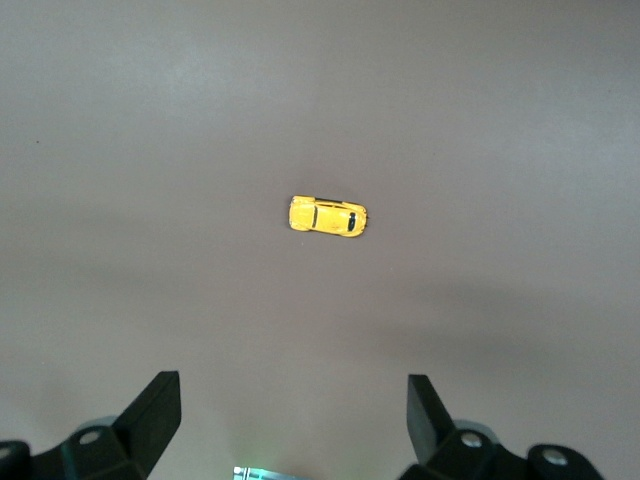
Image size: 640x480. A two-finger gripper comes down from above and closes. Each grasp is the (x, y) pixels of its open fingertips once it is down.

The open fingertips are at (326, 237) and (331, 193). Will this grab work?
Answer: Yes

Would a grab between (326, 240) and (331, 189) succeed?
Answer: Yes

